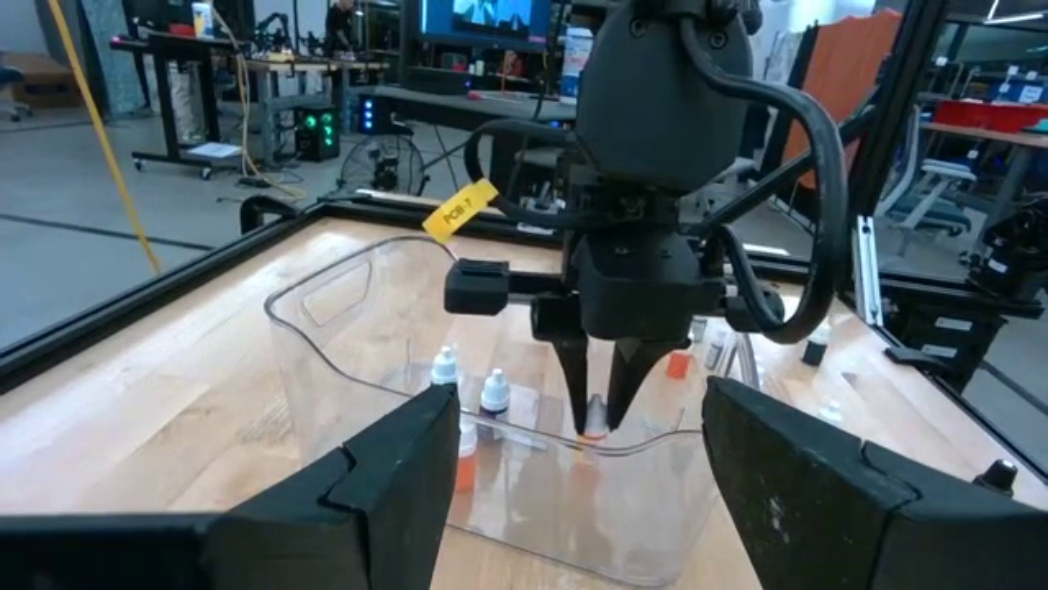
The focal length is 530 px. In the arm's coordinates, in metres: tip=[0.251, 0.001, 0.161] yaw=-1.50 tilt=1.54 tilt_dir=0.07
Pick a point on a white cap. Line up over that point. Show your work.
White cap: at (496, 385)
Spot straight below the gripper: below the image
Error right in the image: about -0.016 m
Error up in the image: about 0.216 m
Image right, in the arm's axes = (cos(yaw), sin(yaw)) = (cos(-1.50), sin(-1.50)) = (0.071, -0.997)
Image up, in the arm's axes = (-sin(yaw), cos(yaw)) = (0.997, 0.071)
Move = error right * image right + error up * image up = -0.016 * (0.071, -0.997) + 0.216 * (0.997, 0.071) = (0.214, 0.031) m
New position = tip + move = (0.251, 0.001) + (0.214, 0.031) = (0.465, 0.032) m
Length of the move = sqrt(0.214^2 + 0.031^2) = 0.216 m
Lined up before the move (within 0.02 m)? 0.216 >= 0.02, so no
